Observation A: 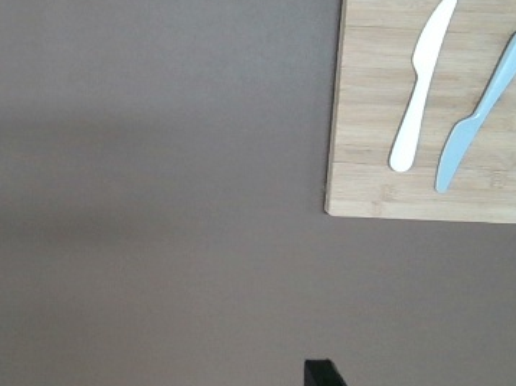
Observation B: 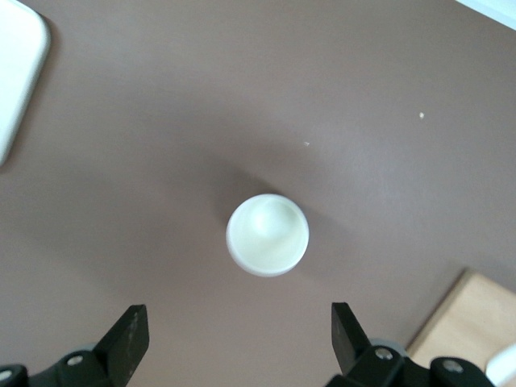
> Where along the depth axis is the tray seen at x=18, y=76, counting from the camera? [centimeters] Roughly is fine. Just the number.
39
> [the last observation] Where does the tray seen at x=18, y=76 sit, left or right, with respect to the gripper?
left
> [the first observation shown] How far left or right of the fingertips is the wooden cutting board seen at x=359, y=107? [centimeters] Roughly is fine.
19 right
